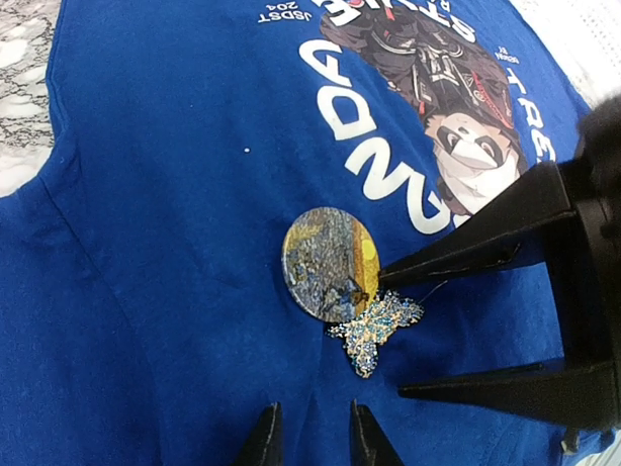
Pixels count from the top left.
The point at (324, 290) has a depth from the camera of 12 centimetres.
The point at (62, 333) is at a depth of 9 centimetres.
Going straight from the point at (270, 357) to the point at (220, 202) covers 6 centimetres.
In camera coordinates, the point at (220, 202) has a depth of 13 centimetres.
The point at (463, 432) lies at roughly 13 centimetres from the camera.
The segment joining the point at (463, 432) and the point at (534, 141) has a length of 21 centimetres.
